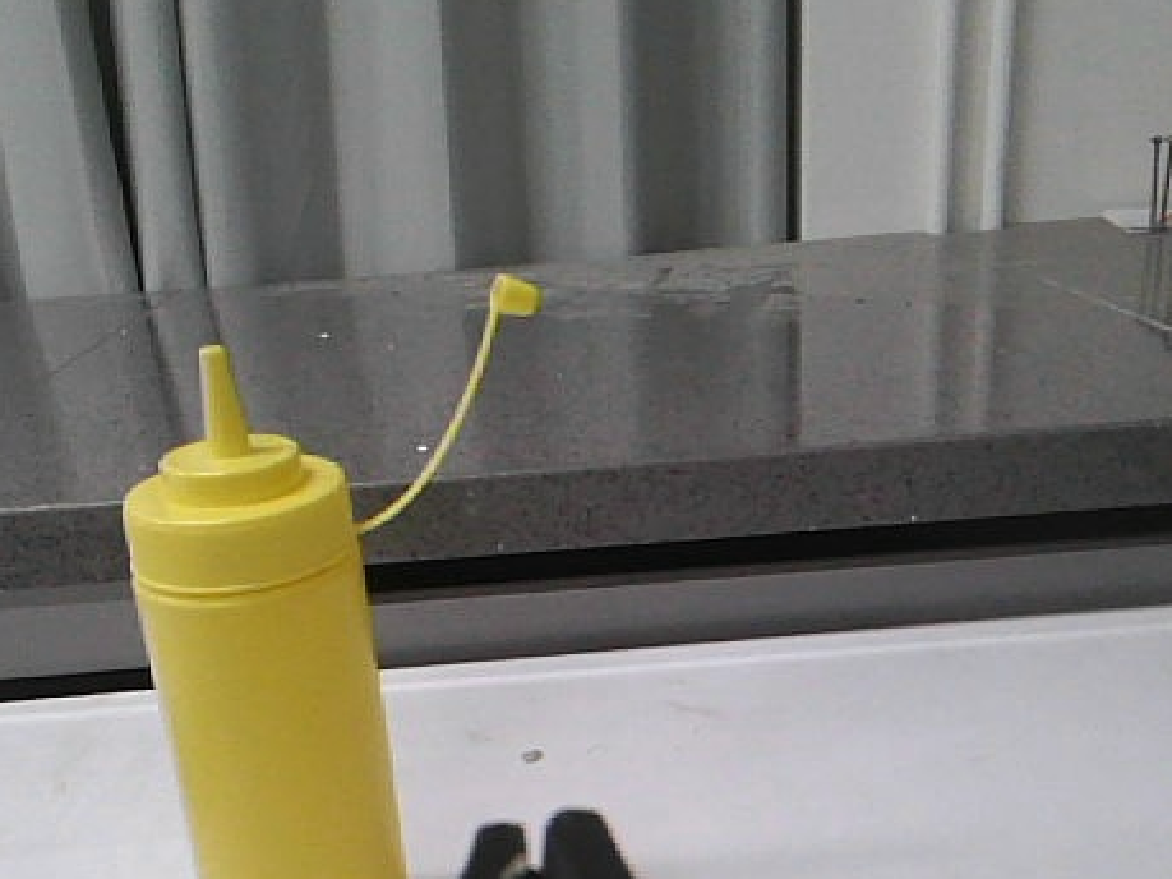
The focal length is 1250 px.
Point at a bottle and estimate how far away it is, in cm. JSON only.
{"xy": [248, 573], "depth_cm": 32.6}
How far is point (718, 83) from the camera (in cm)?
111.7
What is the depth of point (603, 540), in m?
0.574
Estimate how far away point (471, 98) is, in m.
1.109
